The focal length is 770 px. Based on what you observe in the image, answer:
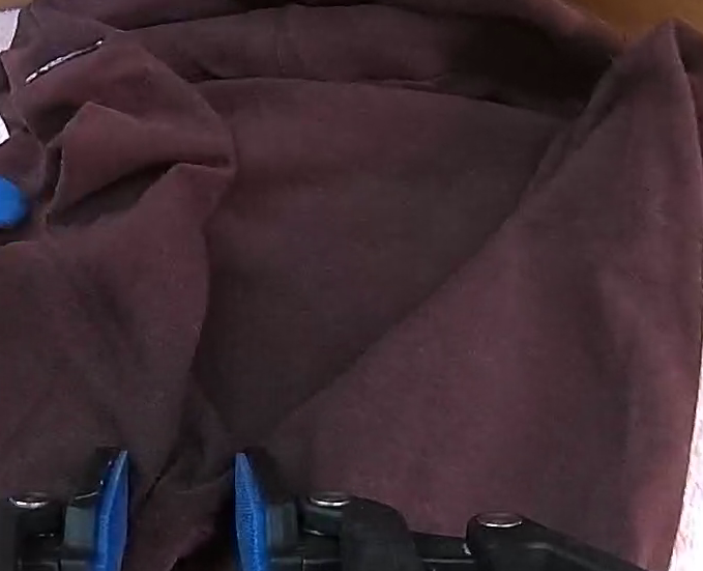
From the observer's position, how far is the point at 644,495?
14.5 cm

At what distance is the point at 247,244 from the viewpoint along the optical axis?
0.617ft

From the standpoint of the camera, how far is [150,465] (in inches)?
6.29

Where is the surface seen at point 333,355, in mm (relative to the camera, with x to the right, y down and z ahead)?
(-4, 16, 174)

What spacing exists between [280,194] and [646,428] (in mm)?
104

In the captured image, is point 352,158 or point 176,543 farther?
point 352,158

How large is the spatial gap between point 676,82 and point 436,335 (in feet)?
0.29

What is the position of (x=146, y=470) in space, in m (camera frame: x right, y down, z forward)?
(-0.043, 0.040, 0.159)

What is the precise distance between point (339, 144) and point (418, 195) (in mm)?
25

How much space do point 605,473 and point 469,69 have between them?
0.12 metres

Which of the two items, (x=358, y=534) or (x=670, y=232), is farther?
(x=670, y=232)

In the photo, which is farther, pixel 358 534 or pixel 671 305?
pixel 671 305

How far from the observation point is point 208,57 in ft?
0.75

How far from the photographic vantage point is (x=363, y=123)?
0.20 meters

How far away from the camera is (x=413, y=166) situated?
192 millimetres

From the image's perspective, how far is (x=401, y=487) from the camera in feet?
0.49

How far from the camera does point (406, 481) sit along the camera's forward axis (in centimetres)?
14.9

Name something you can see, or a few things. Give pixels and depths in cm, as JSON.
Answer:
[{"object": "crumpled maroon garment", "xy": [377, 233], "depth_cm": 18.6}]
